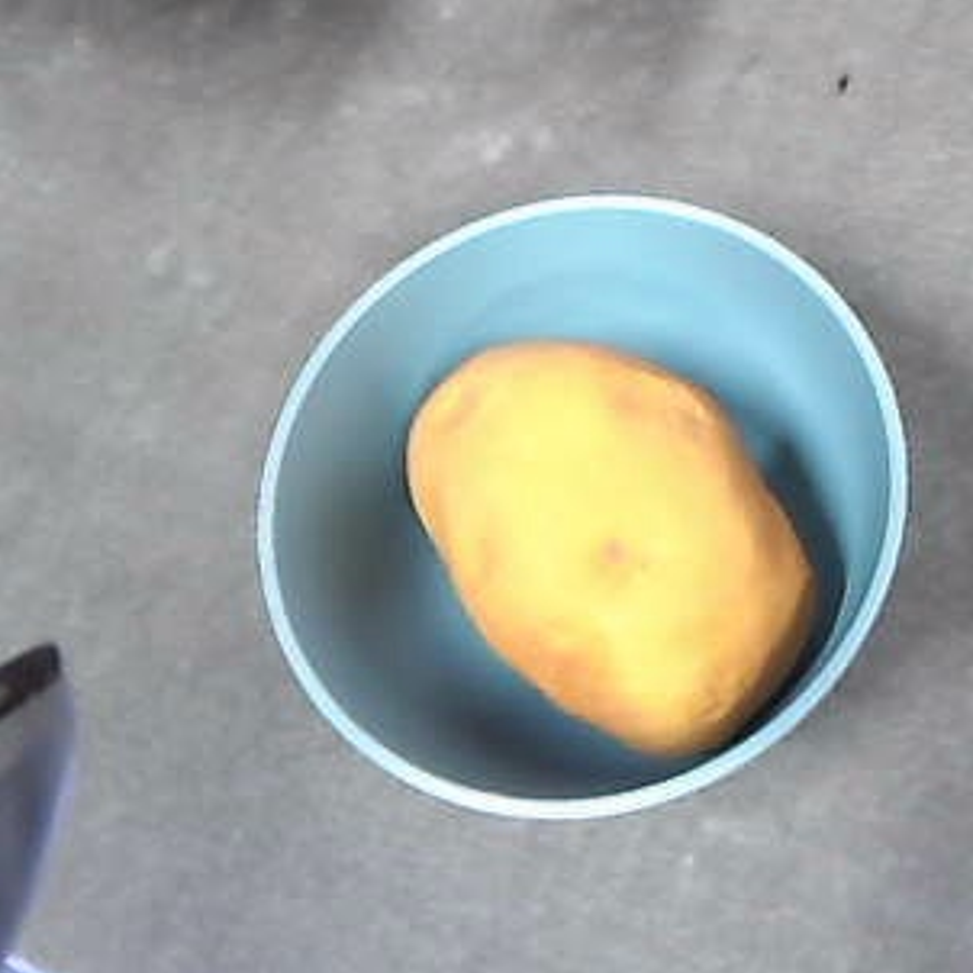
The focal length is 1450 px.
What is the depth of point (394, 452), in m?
0.307
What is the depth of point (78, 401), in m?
0.361
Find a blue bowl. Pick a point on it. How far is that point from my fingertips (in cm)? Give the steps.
Where the fingertips would meet: pixel (562, 684), depth: about 13.4 cm
Blue bowl: pixel (671, 281), depth: about 30.5 cm
Forward = object depth - fingertip depth = 30.5 - 13.4 = 17.1 cm
Right of the fingertips: about 2.3 cm
Down from the fingertips: about -5.2 cm
Total distance = sqrt(forward^2 + right^2 + down^2) = sqrt(17.1^2 + 2.3^2 + (-5.2)^2) = 18.0 cm
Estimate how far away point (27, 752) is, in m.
0.118
